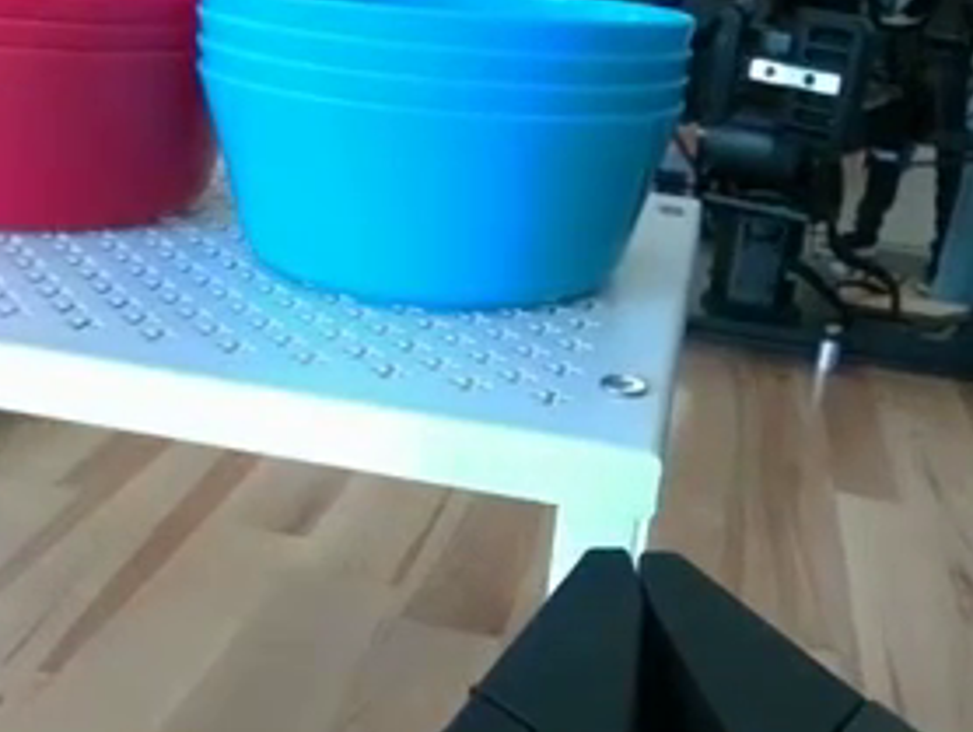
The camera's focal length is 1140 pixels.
longest dimension the blue bowl near (449, 211)
I need it in metres.
=> 0.104
Could you tell me the width of the blue bowl near (449, 211), in metres?
=> 0.046
I'd like the distance from the camera to the blue bowl near (449, 211). I need it in metres.
=> 0.265
